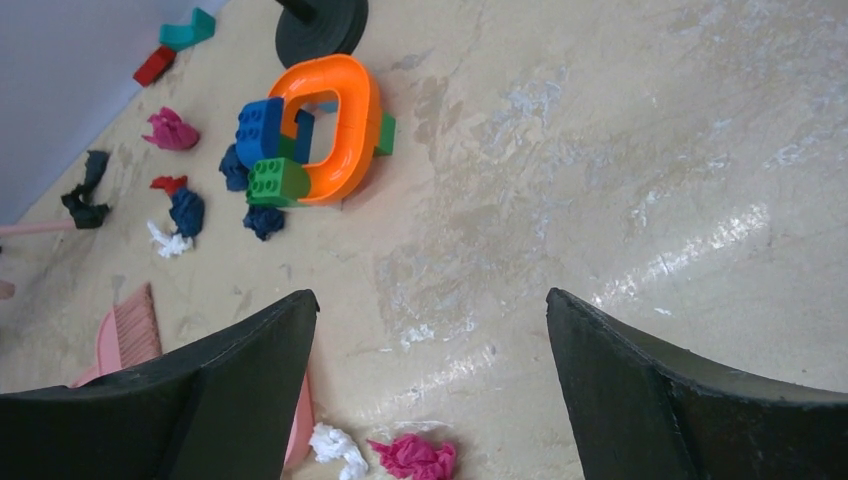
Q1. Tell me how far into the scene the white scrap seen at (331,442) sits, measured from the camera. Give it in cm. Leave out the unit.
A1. 33.9

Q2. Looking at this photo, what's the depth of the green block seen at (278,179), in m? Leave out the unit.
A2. 0.345

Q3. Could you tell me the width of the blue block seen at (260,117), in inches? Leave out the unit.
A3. 1.4

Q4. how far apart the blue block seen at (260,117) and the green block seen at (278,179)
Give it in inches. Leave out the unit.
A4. 2.6

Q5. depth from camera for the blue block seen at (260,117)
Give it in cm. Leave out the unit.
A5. 36.9

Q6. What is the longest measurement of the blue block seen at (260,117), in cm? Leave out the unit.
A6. 5.5

